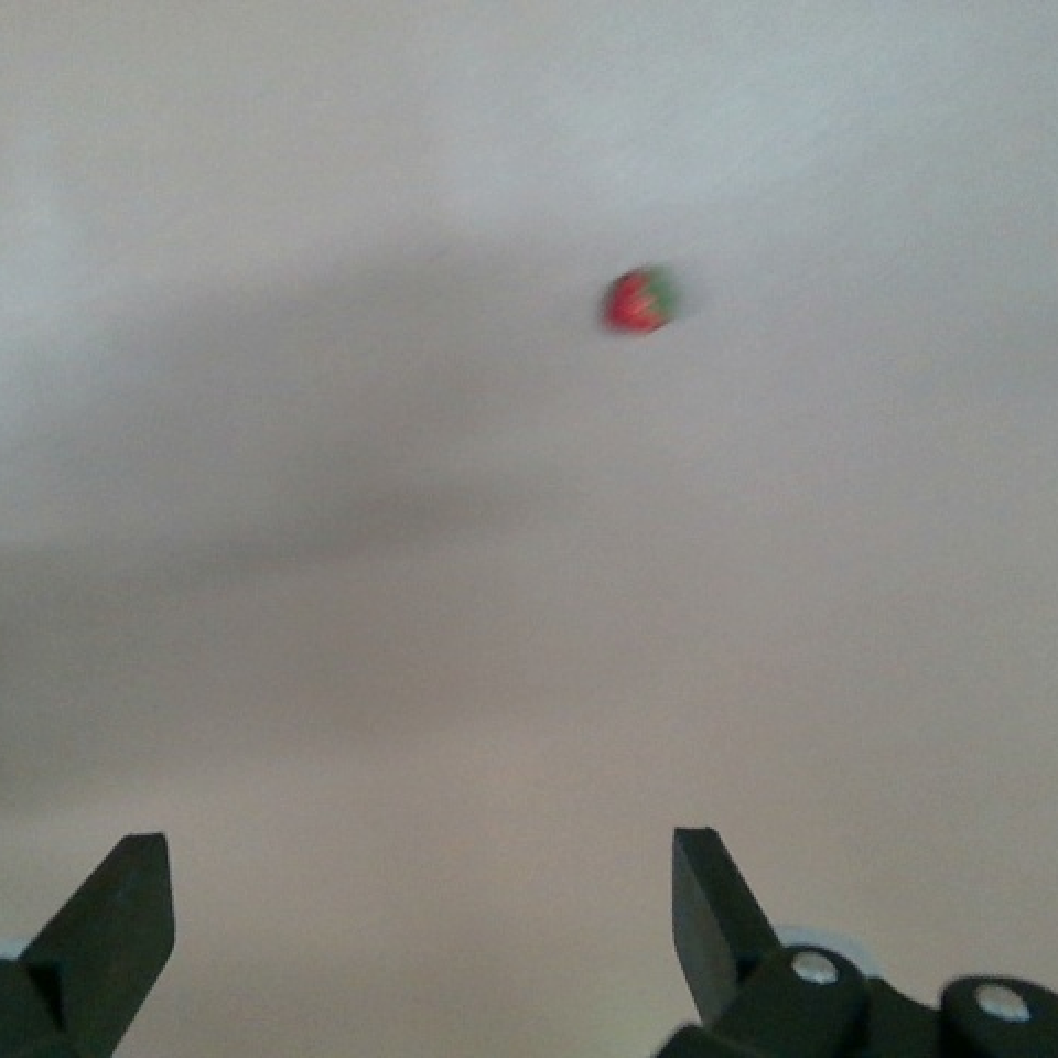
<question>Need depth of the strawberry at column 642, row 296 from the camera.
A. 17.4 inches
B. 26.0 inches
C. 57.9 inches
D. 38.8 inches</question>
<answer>A</answer>
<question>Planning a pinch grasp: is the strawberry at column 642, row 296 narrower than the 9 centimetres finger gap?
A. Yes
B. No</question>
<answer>A</answer>
